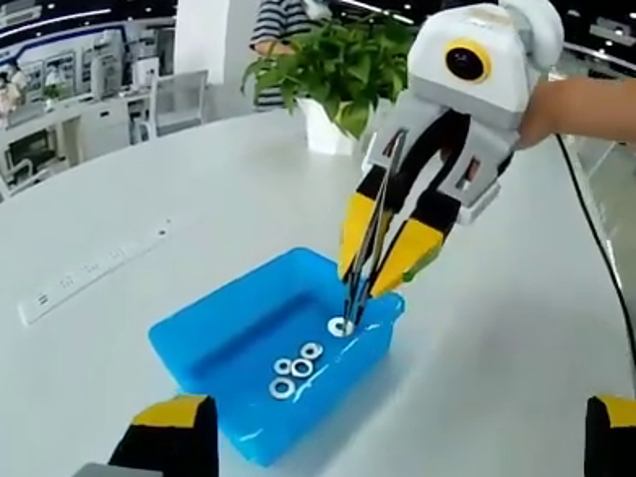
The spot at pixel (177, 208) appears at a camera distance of 525 mm.
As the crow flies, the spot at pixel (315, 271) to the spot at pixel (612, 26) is 5935 mm.
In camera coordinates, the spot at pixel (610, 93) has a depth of 185 mm.
